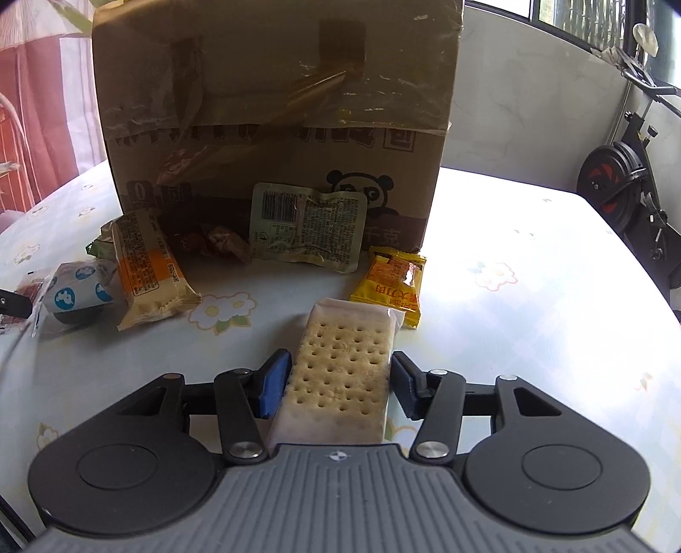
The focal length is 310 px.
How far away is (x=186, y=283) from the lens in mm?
183

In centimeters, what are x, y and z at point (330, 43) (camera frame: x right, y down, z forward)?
(-0.5, -14.2, 15.1)

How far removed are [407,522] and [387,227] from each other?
210mm

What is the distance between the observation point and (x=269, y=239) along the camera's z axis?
0.763ft

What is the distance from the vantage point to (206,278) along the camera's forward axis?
219mm

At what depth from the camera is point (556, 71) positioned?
1.023m

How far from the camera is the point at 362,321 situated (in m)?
0.143

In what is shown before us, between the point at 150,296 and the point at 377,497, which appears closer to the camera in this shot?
the point at 377,497

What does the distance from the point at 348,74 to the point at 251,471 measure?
0.198 m

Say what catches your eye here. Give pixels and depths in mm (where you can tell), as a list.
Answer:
- pale label-covered pouch (308,225): 227 mm
- yellow packet (392,282): 205 mm
- exercise bike (629,179)
- cracker pack (344,374): 123 mm
- orange-and-cream bar (147,267): 178 mm
- cardboard box (277,106): 182 mm

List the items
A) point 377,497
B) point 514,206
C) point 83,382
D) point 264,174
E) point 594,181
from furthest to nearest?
point 594,181, point 514,206, point 264,174, point 83,382, point 377,497

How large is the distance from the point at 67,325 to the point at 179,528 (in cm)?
22.5

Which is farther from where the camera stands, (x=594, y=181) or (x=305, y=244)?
(x=594, y=181)

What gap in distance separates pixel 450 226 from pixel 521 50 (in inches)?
57.28

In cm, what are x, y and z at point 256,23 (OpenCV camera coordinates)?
(-5.1, -16.0, 14.4)

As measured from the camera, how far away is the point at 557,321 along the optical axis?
194 mm

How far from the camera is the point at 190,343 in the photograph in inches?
6.82

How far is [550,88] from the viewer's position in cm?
108.9
